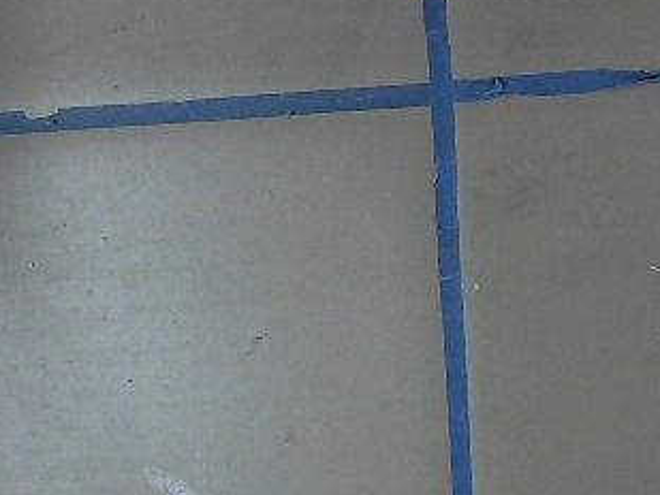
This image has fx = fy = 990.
- Let me know whether the surface at (590,291) is farther from the camera than 40 in.
= No.
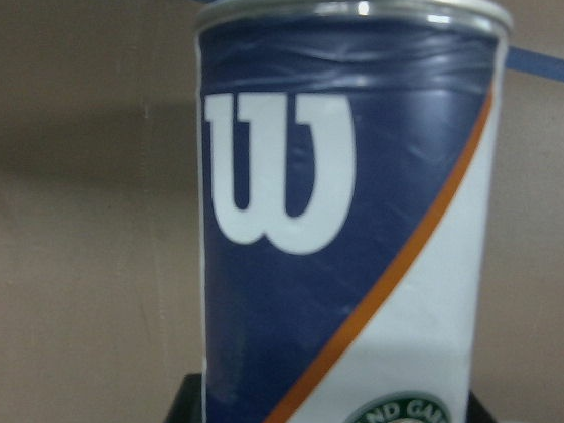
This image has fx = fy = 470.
- Let me know whether the surface at (98,160) is farther from the camera than 4 in.
= Yes.
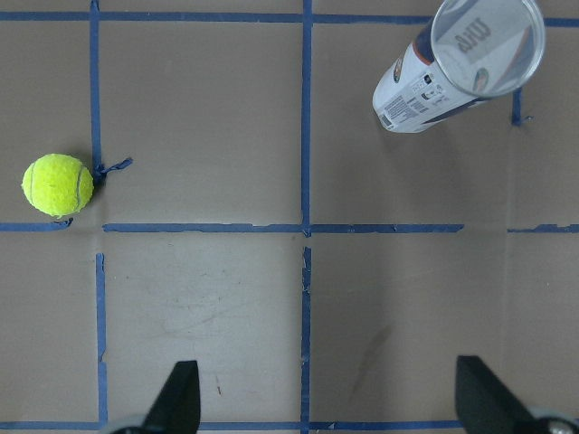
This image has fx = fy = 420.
- Let me know whether the surface at (442,107) is farther from the camera than 7 in.
= Yes.
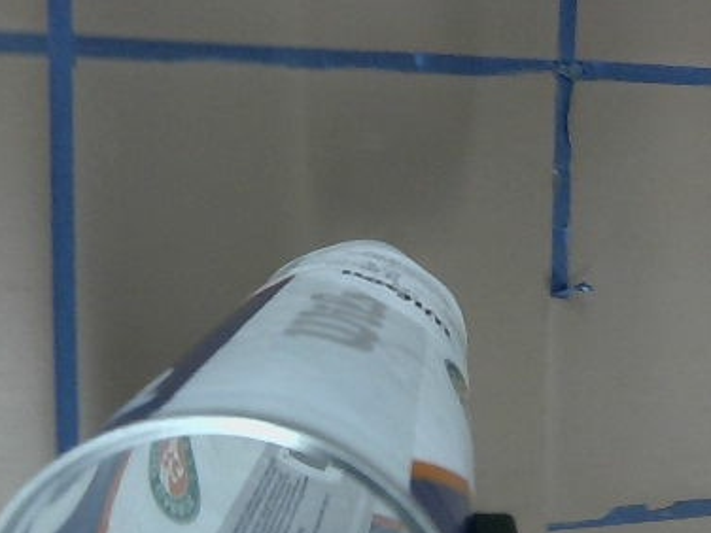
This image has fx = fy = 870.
- Let me know whether the surface at (241,178) is farther from the camera than 20 in.
= No.
